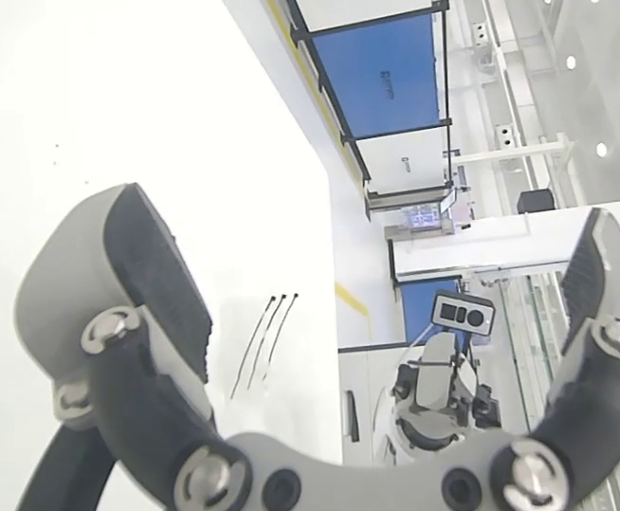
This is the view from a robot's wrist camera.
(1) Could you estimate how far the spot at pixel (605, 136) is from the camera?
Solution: 4.21 m.
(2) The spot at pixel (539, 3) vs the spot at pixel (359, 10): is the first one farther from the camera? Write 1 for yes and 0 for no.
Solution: 1
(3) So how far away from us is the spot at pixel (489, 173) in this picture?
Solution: 5.25 m.
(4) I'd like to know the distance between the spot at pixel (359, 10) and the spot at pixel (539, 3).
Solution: 4.10 m.
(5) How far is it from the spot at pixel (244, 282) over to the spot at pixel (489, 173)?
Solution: 5.41 m.
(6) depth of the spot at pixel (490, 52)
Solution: 5.09 m.
